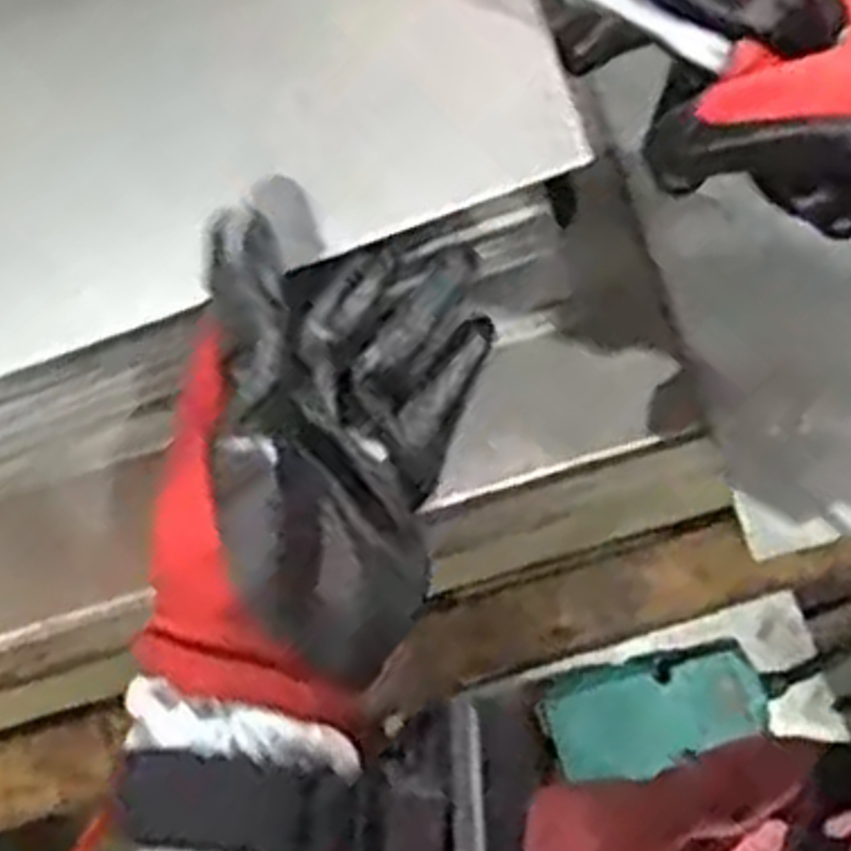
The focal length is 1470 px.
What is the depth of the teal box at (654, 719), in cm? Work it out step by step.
Endpoints: (545, 735), (766, 690)
Real size ~ 18.6 cm
Size in pixels = sqrt((766 - 545)**2 + (735 - 690)**2) = 226 px
Distance from the camera = focal length * real size / size in pixels = 1470 * 18.6 / 226 = 121.0 cm
